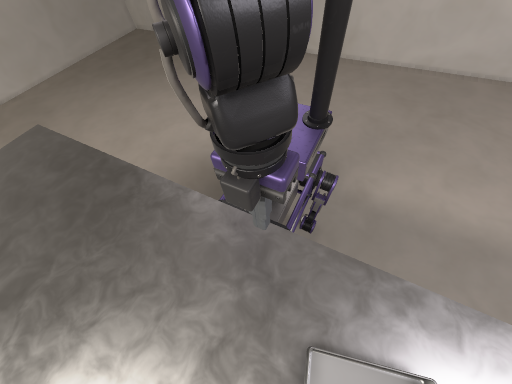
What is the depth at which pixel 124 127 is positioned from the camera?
2159 millimetres

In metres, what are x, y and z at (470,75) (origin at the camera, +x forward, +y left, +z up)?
(2.171, -2.132, 1.158)

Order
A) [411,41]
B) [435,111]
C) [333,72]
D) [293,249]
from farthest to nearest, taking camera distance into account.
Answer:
1. [411,41]
2. [435,111]
3. [333,72]
4. [293,249]

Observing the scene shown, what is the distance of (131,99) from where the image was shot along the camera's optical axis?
2436mm

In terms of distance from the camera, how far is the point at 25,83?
2718mm

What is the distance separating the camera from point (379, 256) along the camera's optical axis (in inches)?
50.12

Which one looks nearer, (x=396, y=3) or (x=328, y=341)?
(x=328, y=341)

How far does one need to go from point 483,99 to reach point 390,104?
80.1 cm

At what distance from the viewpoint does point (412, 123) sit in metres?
1.868

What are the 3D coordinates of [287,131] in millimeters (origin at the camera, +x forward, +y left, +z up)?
(165, -24, 46)

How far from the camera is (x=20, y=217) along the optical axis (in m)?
0.575

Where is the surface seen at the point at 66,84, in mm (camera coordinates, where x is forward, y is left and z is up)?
(2753, 2388, 1354)

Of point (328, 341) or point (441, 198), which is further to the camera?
point (441, 198)

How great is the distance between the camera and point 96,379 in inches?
14.58

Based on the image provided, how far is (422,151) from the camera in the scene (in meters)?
1.687

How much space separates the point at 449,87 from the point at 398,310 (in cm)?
264.7

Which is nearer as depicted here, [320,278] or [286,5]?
[286,5]

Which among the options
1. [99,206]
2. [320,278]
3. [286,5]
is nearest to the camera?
[286,5]

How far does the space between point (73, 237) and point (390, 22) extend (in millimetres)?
2979

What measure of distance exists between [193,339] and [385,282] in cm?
37.2

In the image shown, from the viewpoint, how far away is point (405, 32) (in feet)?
7.058

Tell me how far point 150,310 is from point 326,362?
0.330m

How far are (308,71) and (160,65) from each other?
6.208 feet
